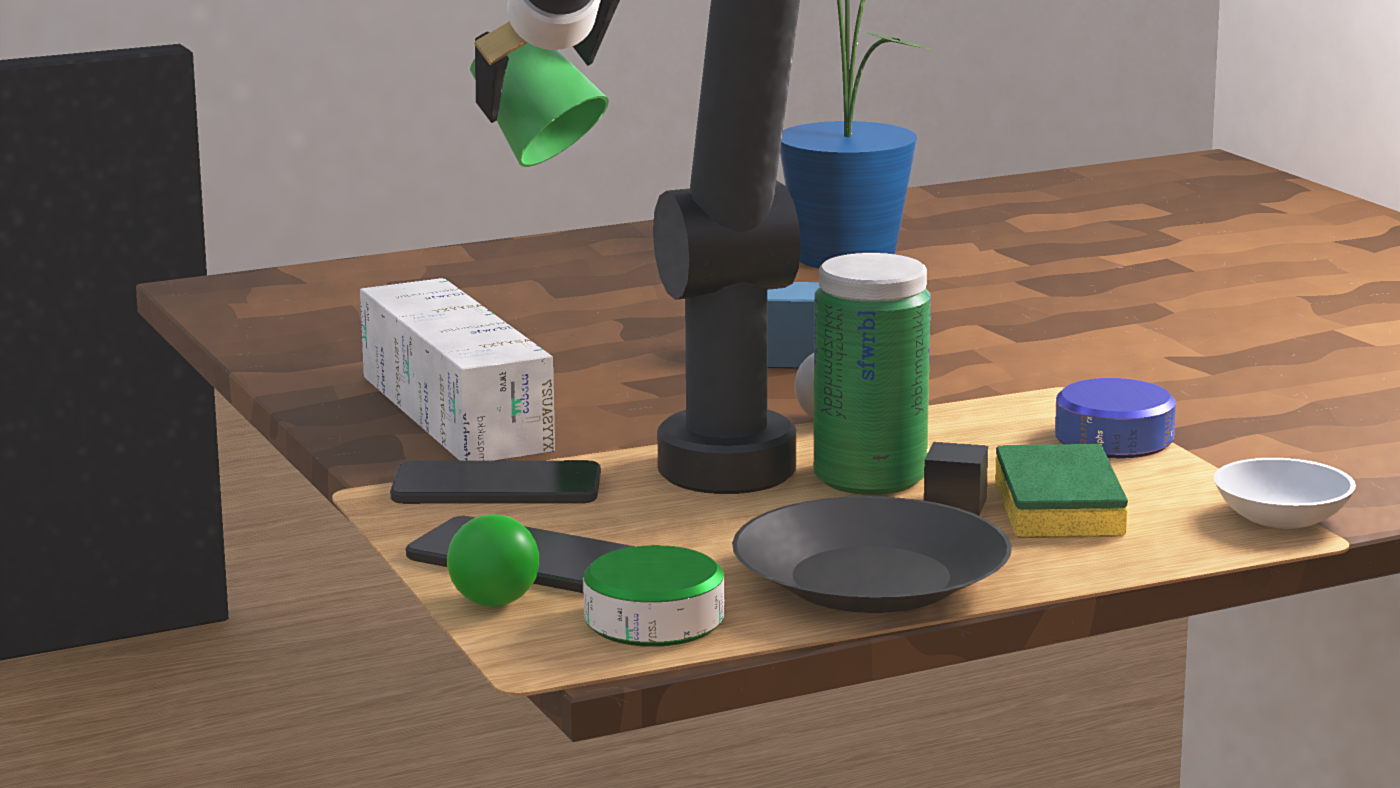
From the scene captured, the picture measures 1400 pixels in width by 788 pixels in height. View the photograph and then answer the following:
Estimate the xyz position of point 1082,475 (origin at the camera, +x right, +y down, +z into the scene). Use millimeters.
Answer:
(255, 54, 1889)

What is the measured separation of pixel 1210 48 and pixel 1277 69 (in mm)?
1629

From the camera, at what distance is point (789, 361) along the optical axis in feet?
7.25

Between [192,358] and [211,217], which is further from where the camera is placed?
[211,217]

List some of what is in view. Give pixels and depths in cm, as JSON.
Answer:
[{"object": "block", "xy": [956, 475], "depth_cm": 188.5}, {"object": "box", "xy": [458, 370], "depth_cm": 198.4}]

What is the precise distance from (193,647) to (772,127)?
79.37 inches

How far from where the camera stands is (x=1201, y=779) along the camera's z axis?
3.11 m

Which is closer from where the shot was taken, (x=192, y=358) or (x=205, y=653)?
(x=192, y=358)

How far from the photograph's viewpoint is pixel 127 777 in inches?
130.28

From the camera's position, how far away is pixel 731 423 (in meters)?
1.94

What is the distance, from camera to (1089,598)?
176.2 cm

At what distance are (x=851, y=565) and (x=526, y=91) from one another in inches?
25.65

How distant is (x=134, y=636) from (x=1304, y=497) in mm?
2151

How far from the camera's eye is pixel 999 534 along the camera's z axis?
1792mm

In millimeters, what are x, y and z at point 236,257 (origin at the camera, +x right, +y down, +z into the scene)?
(-850, -250, 5187)

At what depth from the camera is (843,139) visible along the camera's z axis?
2.47m

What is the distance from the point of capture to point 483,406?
6.541 ft

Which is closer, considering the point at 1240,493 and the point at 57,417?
the point at 1240,493
